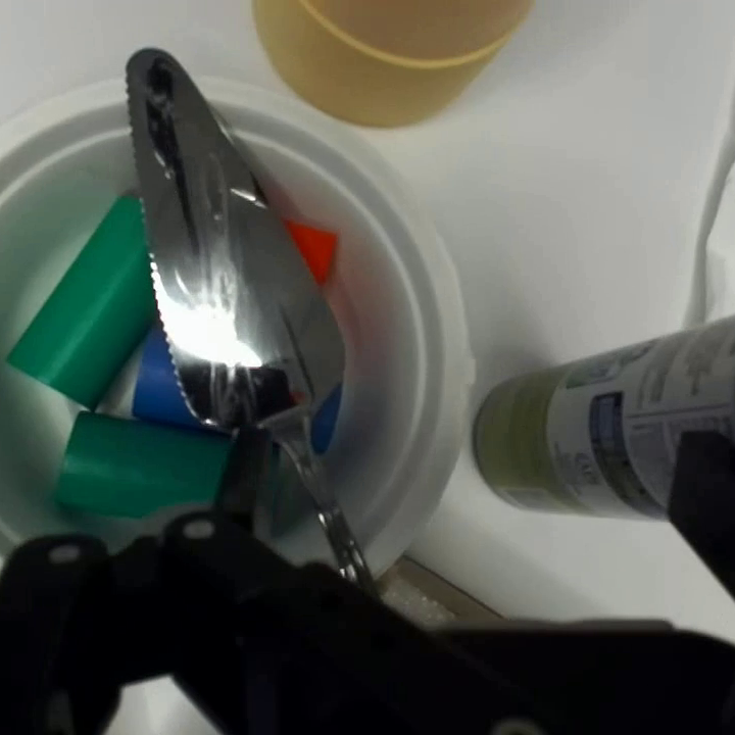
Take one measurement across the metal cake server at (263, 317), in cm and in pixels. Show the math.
Actual size ≈ 4.4 cm
Endpoints: (169, 343), (324, 301)
Size in pixels = √((324 − 169)² + (343 − 301)²) = 161 px
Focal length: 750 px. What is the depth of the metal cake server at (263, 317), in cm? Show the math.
Depth = focal length × actual size / size in pixels = 750 × 4.4 / 161 = 20.5 cm
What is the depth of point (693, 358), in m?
0.173
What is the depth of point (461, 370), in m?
0.214
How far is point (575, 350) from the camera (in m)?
0.291
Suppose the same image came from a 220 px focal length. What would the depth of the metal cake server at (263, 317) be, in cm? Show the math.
Depth = focal length × actual size / size in pixels = 220 × 4.4 / 161 = 6.0 cm
